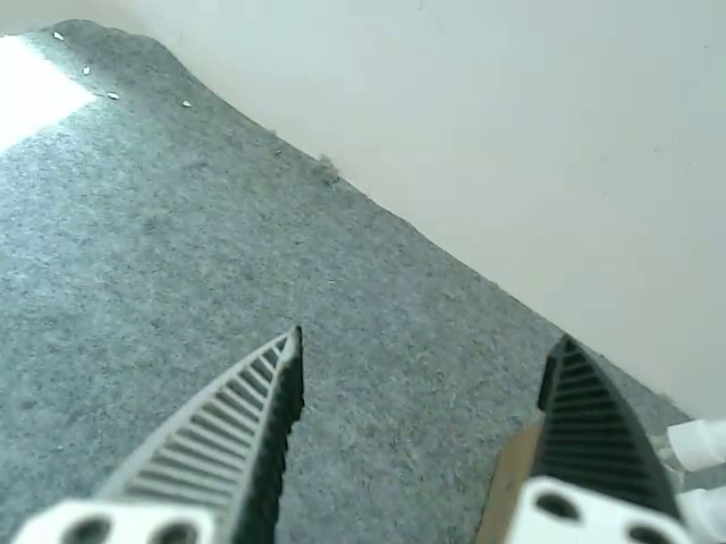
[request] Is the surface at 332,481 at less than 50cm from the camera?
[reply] yes
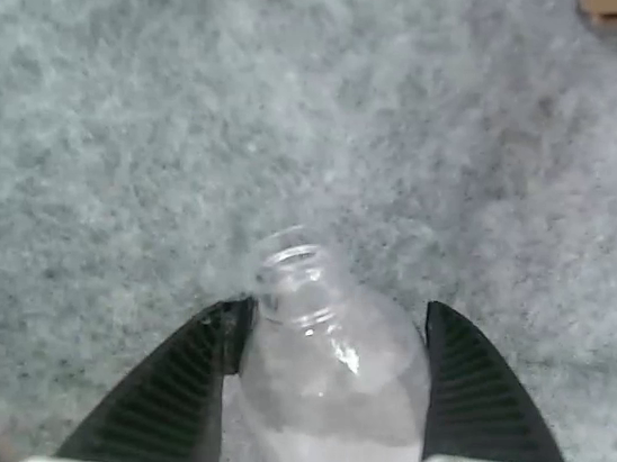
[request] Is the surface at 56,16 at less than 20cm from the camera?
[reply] yes
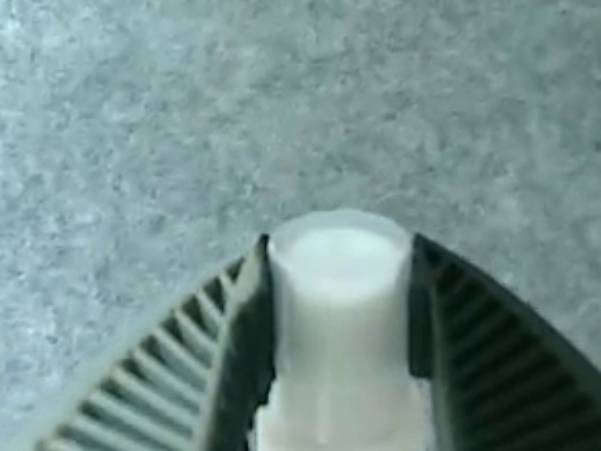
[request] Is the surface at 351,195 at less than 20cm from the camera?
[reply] no
